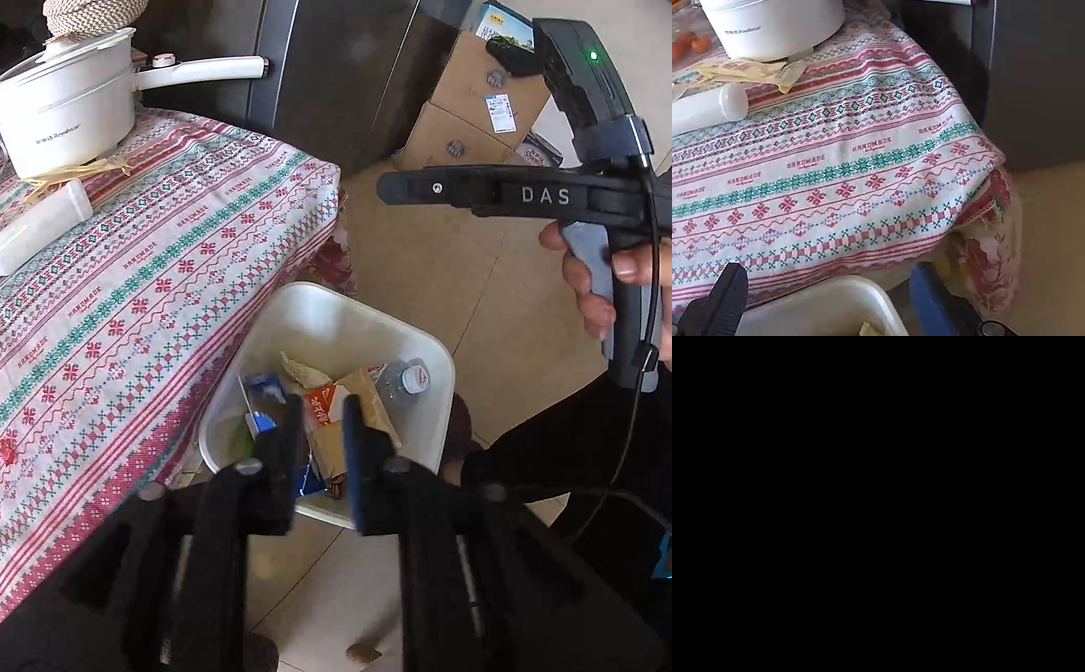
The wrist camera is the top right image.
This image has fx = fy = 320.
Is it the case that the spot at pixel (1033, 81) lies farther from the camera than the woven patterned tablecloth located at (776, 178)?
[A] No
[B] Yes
B

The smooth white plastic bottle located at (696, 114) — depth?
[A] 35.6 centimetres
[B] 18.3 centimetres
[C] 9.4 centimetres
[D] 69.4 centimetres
A

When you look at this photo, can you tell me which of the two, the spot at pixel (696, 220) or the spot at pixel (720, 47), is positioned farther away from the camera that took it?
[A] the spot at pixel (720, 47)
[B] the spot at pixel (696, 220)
A

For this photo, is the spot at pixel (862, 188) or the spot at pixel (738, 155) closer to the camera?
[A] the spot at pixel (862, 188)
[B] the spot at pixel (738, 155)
A

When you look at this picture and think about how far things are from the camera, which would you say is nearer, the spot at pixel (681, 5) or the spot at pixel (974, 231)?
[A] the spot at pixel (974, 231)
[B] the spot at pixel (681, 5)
A

